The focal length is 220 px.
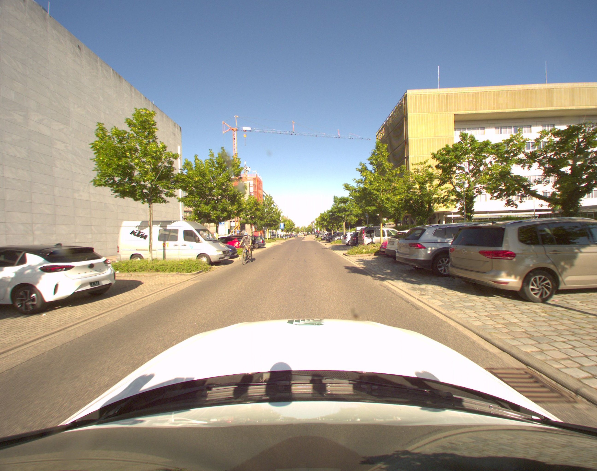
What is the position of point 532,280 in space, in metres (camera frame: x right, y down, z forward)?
(4.53, 0.90, 4.41)

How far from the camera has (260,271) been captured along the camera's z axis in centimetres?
929

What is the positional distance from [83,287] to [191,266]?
4.42 meters

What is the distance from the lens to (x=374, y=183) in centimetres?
1345

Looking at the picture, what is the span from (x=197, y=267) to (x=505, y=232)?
33.9 ft

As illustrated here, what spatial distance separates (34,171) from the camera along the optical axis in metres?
13.0

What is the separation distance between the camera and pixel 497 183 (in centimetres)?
1193

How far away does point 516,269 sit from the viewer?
4.41 meters

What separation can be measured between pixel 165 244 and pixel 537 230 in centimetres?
1377

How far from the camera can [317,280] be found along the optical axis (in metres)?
6.99

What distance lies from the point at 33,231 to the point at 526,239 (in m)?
21.8

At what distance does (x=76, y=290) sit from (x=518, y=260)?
31.5 ft

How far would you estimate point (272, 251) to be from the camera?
62.6ft

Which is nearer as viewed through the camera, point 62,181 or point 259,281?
point 259,281

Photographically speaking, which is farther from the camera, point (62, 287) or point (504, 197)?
point (504, 197)

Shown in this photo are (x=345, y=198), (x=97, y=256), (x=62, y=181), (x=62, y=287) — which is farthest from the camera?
(x=345, y=198)

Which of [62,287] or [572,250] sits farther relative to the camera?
[62,287]

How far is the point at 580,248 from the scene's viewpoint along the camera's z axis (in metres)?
4.42

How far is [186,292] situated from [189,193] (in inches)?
537

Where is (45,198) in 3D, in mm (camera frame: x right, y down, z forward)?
(-15570, -2154, 13507)

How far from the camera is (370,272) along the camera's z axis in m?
8.33

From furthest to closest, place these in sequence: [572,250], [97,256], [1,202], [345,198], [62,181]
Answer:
[345,198]
[62,181]
[1,202]
[97,256]
[572,250]

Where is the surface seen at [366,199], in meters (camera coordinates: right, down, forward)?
(4.66, -2.55, 16.44)
